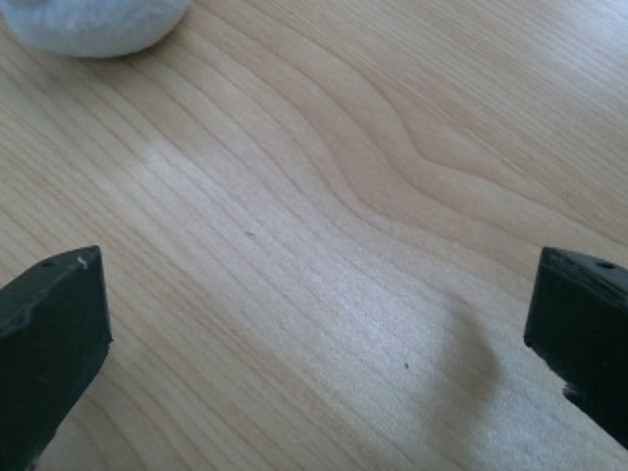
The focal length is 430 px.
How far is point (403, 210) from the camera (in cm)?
12.2
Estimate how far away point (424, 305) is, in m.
0.111
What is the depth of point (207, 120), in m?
0.132
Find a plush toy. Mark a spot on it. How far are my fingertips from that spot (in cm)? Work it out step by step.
Where the fingertips would meet: pixel (311, 260), depth ≈ 11.2 cm
Plush toy: pixel (81, 28), depth ≈ 11.3 cm
Forward = object depth - fingertip depth = 11.3 - 11.2 = 0.1 cm
Right of the fingertips ≈ -6.1 cm
Down from the fingertips ≈ -6.2 cm
Distance = √(forward² + right² + down²) = √(0.1² + (-6.1)² + (-6.2)²) = 8.7 cm
